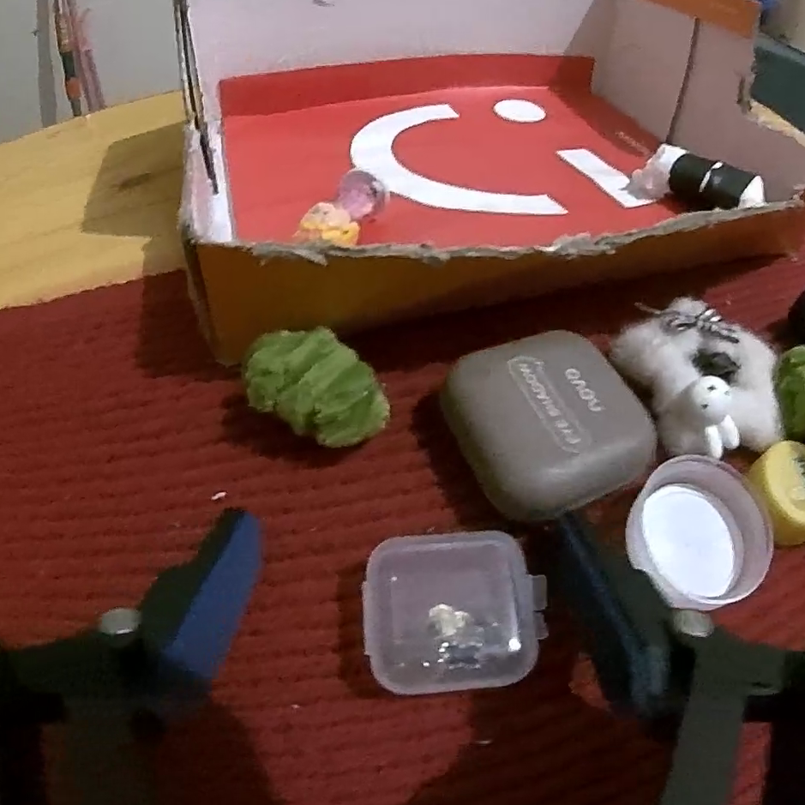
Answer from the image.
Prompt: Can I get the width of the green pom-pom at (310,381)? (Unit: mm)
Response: 24 mm

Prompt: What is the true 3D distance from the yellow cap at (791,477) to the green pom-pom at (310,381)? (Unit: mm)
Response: 135 mm

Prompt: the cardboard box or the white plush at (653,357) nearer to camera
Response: the white plush

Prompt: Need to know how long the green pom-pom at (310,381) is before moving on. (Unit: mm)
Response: 38 mm

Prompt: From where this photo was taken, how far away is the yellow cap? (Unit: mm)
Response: 119 mm

